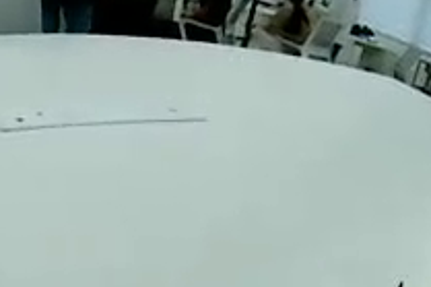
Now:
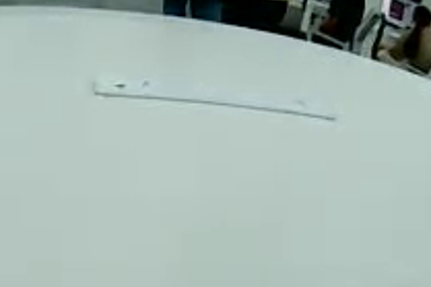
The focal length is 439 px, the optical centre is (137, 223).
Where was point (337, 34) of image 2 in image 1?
[208, 20]
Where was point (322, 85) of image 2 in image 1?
[194, 87]
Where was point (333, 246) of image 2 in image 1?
[209, 230]
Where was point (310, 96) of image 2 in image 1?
[183, 100]
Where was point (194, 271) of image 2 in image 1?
[109, 264]
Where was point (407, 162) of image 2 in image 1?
[271, 147]
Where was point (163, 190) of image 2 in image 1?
[74, 207]
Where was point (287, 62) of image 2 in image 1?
[161, 68]
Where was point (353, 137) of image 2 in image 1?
[223, 133]
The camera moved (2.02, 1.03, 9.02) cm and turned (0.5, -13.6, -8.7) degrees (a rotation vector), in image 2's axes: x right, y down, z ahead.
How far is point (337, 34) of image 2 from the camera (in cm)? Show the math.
In image 1: (208, 20)
Lens distortion: too large to triangulate
Depth: about 284.9 cm
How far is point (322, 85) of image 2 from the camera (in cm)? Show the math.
In image 1: (194, 87)
Lens distortion: too large to triangulate
Depth: about 64.0 cm
